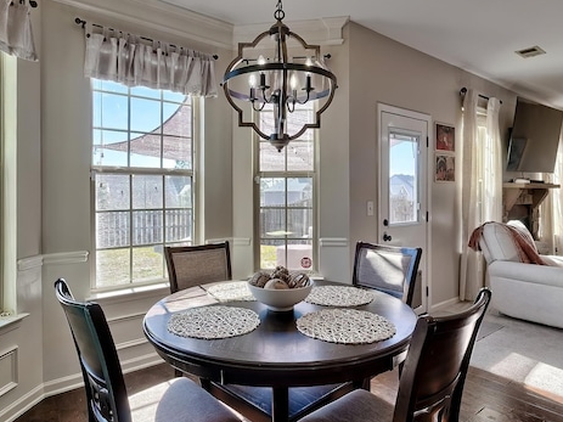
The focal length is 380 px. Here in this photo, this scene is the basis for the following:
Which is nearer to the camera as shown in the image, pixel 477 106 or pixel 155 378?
pixel 155 378

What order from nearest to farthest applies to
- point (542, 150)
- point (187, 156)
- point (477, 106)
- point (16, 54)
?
point (16, 54), point (187, 156), point (477, 106), point (542, 150)

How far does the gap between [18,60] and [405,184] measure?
3.31 metres

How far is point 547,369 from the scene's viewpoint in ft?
9.37

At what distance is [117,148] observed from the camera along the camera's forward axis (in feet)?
9.10

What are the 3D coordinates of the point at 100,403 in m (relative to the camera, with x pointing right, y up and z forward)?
(-0.61, -0.64, 1.30)

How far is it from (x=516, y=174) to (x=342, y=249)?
3866 millimetres

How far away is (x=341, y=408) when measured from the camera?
1490mm

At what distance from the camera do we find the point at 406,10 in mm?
3019

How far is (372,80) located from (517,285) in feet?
7.97

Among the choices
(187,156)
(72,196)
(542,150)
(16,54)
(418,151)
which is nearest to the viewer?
(16,54)

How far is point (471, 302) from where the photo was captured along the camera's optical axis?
462cm

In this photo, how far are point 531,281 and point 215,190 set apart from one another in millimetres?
3083

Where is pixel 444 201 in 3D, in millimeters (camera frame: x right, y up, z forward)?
(1812, 115, 4285)

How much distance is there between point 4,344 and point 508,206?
19.2ft

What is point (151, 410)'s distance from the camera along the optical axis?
1458 mm

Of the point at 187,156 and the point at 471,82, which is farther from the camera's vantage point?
the point at 471,82

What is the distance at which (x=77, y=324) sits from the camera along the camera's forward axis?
1232 millimetres

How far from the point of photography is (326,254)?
10.8ft

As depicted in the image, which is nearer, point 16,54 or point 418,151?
point 16,54

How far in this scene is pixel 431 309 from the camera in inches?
163

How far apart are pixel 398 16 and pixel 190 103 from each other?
188 centimetres

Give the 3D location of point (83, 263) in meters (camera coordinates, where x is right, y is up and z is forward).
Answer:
(-1.36, -0.36, 2.61)
